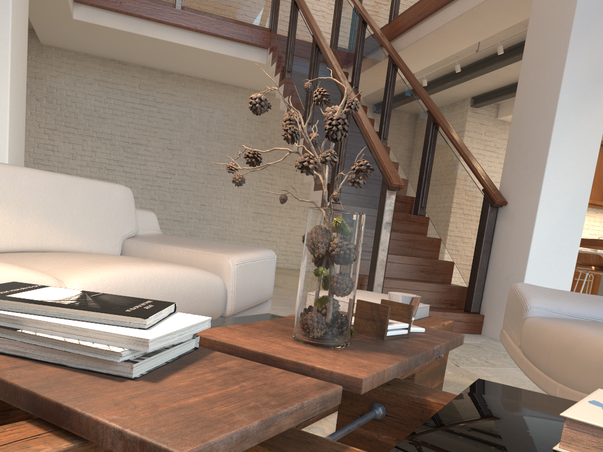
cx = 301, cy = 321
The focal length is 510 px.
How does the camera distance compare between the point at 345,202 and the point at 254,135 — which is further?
the point at 254,135

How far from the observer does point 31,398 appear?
0.61 metres

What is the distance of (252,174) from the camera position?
8.70 metres

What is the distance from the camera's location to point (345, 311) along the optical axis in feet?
3.38

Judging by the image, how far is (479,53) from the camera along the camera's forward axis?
20.5ft

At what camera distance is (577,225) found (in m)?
3.75

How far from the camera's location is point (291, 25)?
6.10m

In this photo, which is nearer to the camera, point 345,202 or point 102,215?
point 102,215

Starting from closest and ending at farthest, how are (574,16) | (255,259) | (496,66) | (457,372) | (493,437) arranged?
1. (493,437)
2. (255,259)
3. (457,372)
4. (574,16)
5. (496,66)

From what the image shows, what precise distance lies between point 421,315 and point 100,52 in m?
7.55

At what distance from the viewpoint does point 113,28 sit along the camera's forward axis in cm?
641

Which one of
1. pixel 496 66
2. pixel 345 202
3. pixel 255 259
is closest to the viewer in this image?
pixel 255 259

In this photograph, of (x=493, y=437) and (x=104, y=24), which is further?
(x=104, y=24)

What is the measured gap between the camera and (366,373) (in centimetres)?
88

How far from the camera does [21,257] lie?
6.08ft

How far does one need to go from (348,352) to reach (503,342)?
124 cm

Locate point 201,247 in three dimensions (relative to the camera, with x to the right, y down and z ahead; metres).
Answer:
(-0.48, -0.35, 2.43)

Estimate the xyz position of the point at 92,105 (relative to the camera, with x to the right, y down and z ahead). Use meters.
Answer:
(-3.15, -3.26, 7.72)

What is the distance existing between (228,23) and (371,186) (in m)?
4.25

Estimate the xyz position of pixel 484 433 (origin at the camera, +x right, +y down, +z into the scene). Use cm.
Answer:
(28, 17, 78)

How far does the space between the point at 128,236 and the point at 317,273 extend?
1865 millimetres

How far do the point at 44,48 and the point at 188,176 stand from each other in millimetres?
2620

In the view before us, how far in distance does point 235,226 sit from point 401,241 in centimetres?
478
